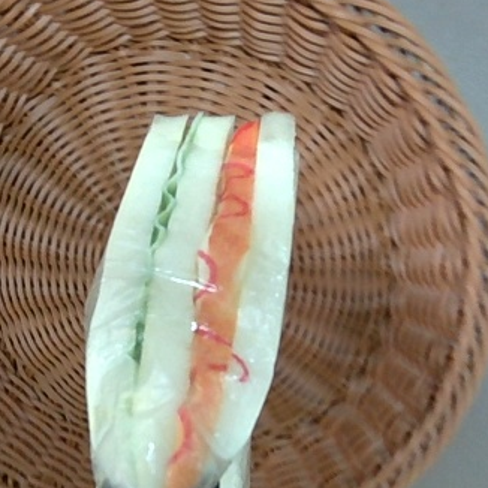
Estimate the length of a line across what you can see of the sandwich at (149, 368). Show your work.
Physical size ~ 4.5 cm
Edges: (85, 360), (269, 383)
Size in the image = sqrt((269 - 85)**2 + (383 - 360)**2) = 185 px
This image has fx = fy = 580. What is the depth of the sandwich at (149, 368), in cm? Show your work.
Distance from the camera = focal length * physical size / size in the image = 580 * 4.5 / 185 = 14.1 cm
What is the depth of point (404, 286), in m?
0.280
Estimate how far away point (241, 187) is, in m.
0.167
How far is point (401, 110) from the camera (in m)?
0.238
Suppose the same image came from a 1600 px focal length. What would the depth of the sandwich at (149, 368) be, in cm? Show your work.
Distance from the camera = focal length * physical size / size in the image = 1600 * 4.5 / 185 = 38.9 cm
